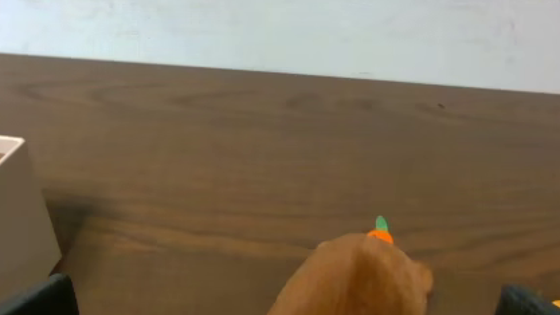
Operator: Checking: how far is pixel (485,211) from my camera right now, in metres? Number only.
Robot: 0.386
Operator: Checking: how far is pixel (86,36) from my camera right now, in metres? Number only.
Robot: 0.595
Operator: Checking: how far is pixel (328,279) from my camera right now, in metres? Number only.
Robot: 0.206
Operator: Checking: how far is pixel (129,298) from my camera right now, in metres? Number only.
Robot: 0.292
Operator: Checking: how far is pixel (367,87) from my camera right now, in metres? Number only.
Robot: 0.583
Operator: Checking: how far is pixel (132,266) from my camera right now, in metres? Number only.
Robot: 0.315
